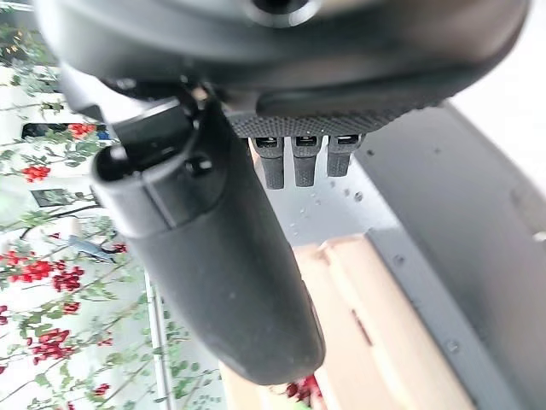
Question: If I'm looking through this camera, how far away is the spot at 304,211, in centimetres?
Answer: Around 49.1 centimetres.

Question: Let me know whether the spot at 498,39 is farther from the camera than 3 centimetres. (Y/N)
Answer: Y

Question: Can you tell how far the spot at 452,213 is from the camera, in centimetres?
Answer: The spot at 452,213 sits about 36.7 centimetres away.

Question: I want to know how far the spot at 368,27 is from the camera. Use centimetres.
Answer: The depth is 4.1 centimetres.

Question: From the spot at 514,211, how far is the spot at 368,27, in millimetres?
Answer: Somewhere around 544 millimetres.

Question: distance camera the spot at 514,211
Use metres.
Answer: Depth: 0.422 metres.

